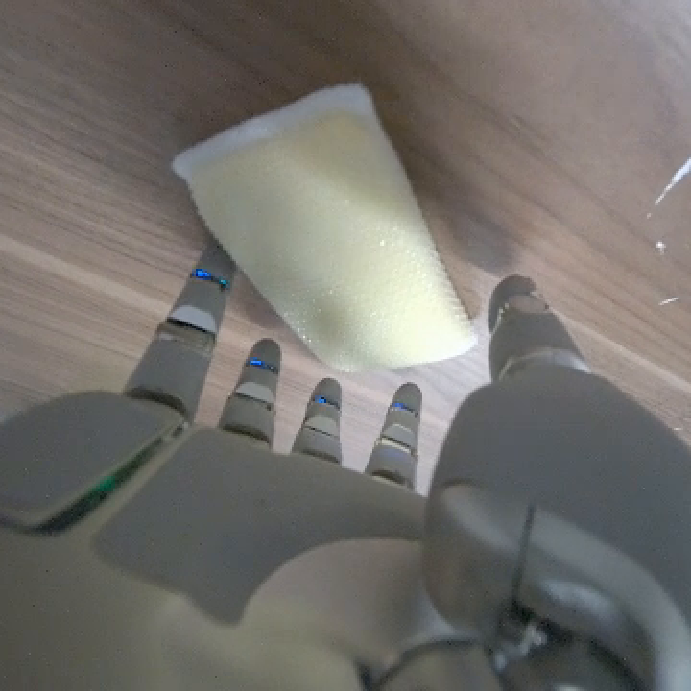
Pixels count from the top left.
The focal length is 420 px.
I'm curious how long the sponge near (340, 229) is. Report lengths in cm. -> The physical length of the sponge near (340, 229) comes to roughly 10.1 cm.
Can you tell how far the sponge near (340, 229) is from the camera (cm)? -> By my estimate, the sponge near (340, 229) is 14.1 cm from the camera.
